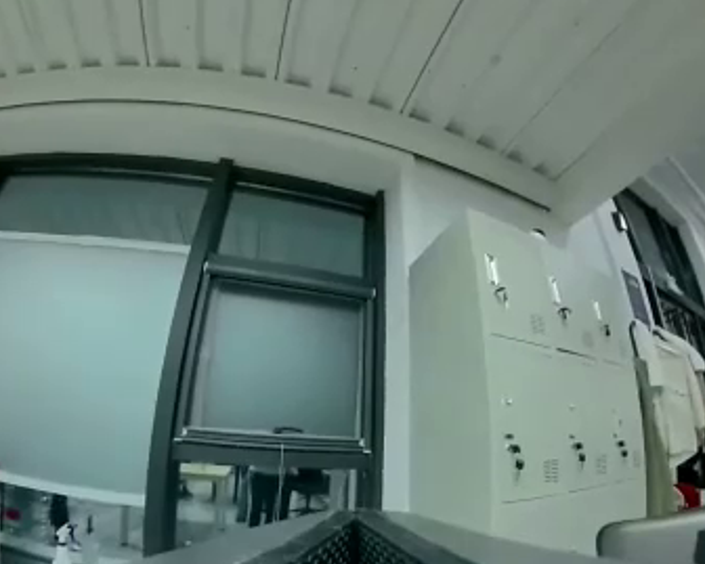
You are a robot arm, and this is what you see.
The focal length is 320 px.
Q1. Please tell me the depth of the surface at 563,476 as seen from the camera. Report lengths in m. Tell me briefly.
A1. Depth: 0.69 m.

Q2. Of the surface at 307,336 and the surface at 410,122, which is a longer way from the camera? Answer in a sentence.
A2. The surface at 410,122 is more distant.

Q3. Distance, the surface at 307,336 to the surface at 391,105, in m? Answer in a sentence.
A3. I'd say 1.42 m.

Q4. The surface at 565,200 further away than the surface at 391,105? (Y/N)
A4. Y

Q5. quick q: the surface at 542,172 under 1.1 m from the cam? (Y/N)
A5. N

